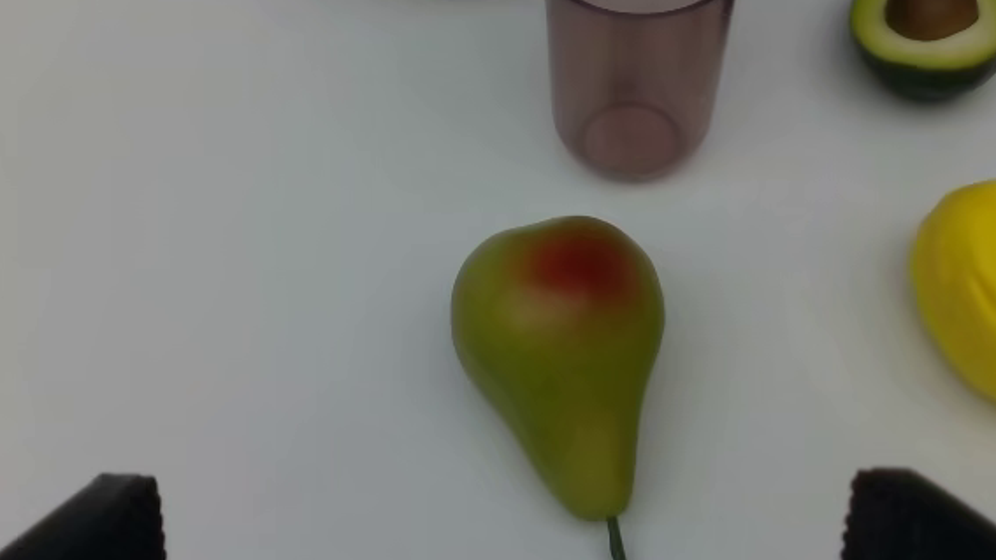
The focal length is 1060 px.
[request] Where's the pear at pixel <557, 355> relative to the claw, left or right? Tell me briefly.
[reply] Going by the photo, right.
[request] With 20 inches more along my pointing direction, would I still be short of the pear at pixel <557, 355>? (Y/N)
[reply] N.
